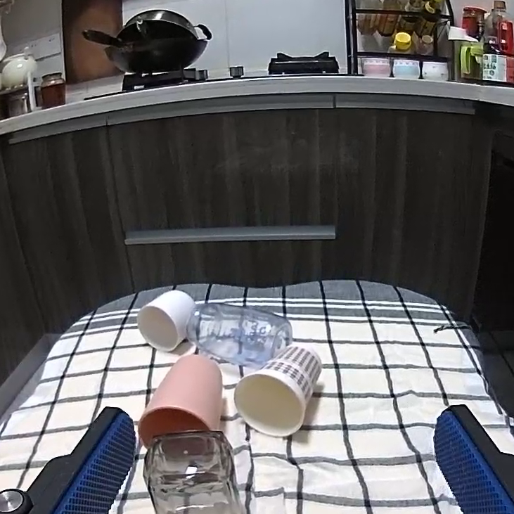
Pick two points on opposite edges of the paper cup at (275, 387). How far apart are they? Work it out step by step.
Actual size ~ 6.5 cm
Edges: (245, 376), (309, 399)
Apparent size = sqrt((309 - 245)**2 + (399 - 376)**2) = 68 px
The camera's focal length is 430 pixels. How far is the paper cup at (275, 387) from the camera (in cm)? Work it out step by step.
Depth = focal length * actual size / apparent size = 430 * 6.5 / 68 = 41.1 cm
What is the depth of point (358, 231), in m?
1.128
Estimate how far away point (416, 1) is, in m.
1.119
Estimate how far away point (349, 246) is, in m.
1.148
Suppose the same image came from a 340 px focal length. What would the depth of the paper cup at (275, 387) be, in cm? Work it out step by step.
Depth = focal length * actual size / apparent size = 340 * 6.5 / 68 = 32.5 cm
